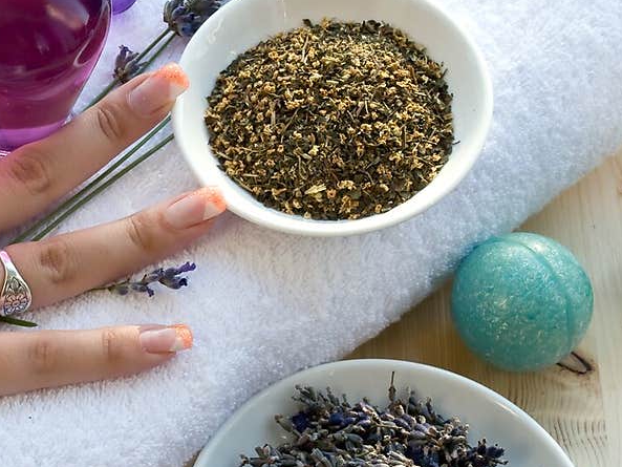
Can the hand, opened 10 cm, get around the turquoise bath ball near 521,301? yes
How far away from the viewer does the turquoise bath ball near 521,301 sit in cm? Tell me briefly. Its depth is about 68.8 cm.
Depth of the white ceramic bowl near 484,424 from the viewer in cm? Tell me briefly. I'd estimate 69.0 cm.
